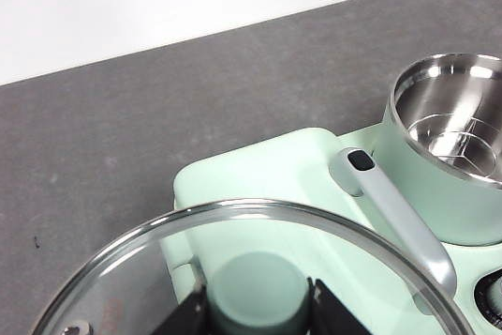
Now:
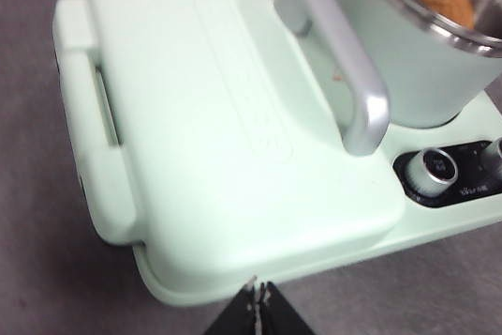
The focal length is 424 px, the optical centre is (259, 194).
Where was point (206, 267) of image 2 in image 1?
out of view
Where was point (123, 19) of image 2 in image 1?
[212, 227]
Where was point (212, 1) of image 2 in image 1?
[277, 185]
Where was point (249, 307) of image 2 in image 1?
on the gripper
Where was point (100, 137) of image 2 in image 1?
out of view
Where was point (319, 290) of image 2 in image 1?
out of view
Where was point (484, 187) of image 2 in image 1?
out of view
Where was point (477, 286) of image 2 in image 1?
out of view
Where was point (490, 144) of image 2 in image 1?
out of view
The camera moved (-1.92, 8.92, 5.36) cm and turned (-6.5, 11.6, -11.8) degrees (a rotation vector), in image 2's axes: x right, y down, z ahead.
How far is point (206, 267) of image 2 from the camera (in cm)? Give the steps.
Same point in image 1: out of view, so can't triangulate
Depth by eye ≈ 21.7 cm
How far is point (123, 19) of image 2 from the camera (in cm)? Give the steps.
Same point in image 1: (212, 227)
Lens distortion: small
Without the rotation = (212, 227) rotated by (6.5, -11.6, 11.8) degrees = (121, 160)
Parallax in y = 160 − 19 = 141 px
Pixels from centre = 160 − 194 = -34 px
Depth = (focal length × move down − pixels from centre × move ahead) / parallax = (424 × 8.92 − (-34) × 5.36) / 141 = (3782.08 − (-182.24)) / 141 = 3964.32 / 141 = 28.1 cm
